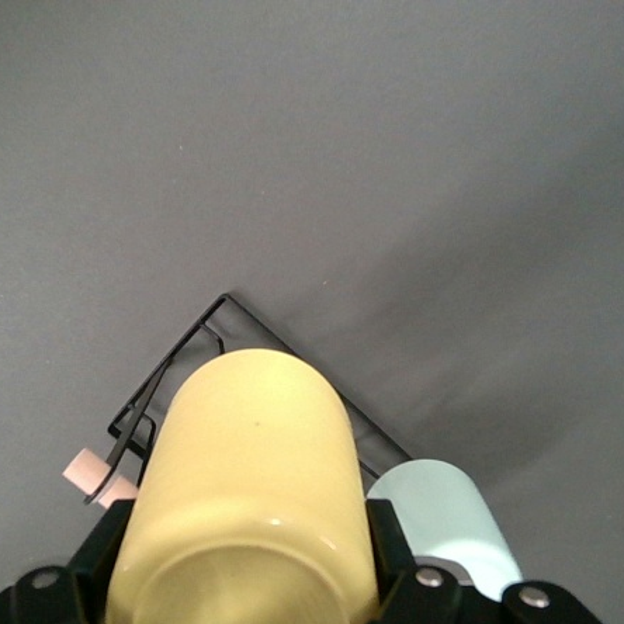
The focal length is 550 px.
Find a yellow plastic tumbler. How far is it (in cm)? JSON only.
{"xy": [246, 572], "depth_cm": 11.2}
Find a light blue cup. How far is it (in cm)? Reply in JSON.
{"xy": [443, 512], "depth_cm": 29.2}
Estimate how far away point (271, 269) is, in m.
0.372
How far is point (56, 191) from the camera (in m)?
0.353
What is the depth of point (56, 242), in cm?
36.1
